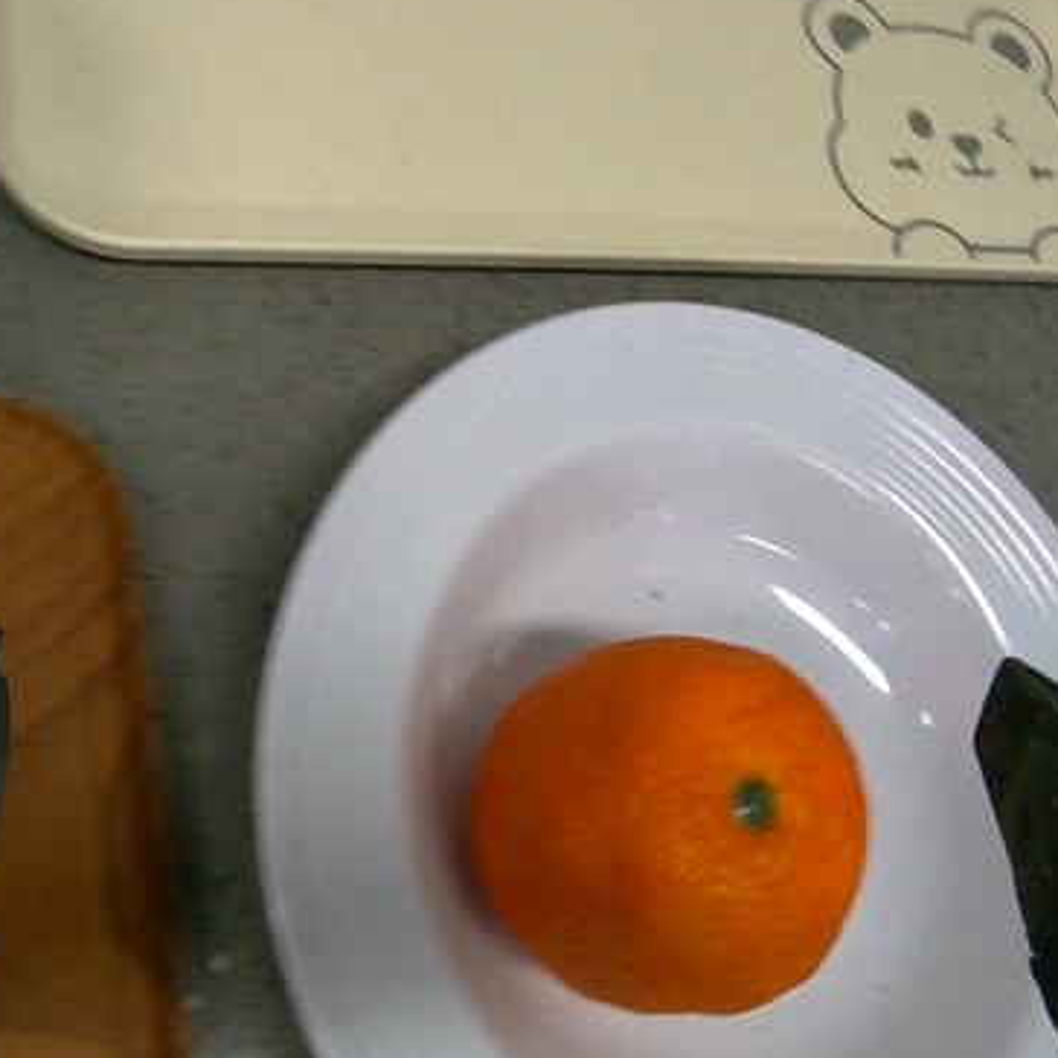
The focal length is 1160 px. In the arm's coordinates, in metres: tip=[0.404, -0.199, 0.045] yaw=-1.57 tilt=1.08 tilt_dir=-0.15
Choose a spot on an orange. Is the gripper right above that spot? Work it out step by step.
Orange: pixel (664, 803)
Where the gripper would land: (205, 958)
Offset right in the picture ≈ 0.066 m
Offset up in the picture ≈ 0.019 m
Picture right, in the arm's axes = (cos(yaw), sin(yaw)) = (cos(-1.57), sin(-1.57)) = (0.001, -1.000)
Picture up, in the arm's axes = (-sin(yaw), cos(yaw)) = (1.000, 0.001)
Move = offset right × picture right + offset up × picture up = 0.066 × (0.001, -1.000) + 0.019 × (1.000, 0.001) = (0.019, -0.066) m
Target = tip + move = (0.404, -0.199) + (0.019, -0.066) = (0.423, -0.265) m
Distance to move = √(0.019² + (-0.066)²) = 0.069 m
Lined up (within 0.02 m)? 0.069 ≥ 0.02, so no
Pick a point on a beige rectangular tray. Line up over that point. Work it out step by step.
Beige rectangular tray: pixel (361, 15)
Where the gripper would land: (205, 958)
Offset right in the picture ≈ 0.018 m
Offset up in the picture ≈ 0.247 m
Picture right, in the arm's axes = (cos(yaw), sin(yaw)) = (cos(-1.57), sin(-1.57)) = (0.001, -1.000)
Picture up, in the arm's axes = (-sin(yaw), cos(yaw)) = (1.000, 0.001)
Move = offset right × picture right + offset up × picture up = 0.018 × (0.001, -1.000) + 0.247 × (1.000, 0.001) = (0.247, -0.018) m
Target = tip + move = (0.404, -0.199) + (0.247, -0.018) = (0.651, -0.217) m
Distance to move = √(0.247² + (-0.018)²) = 0.248 m
Lined up before moving (within 0.02 m)? 0.248 ≥ 0.02, so no
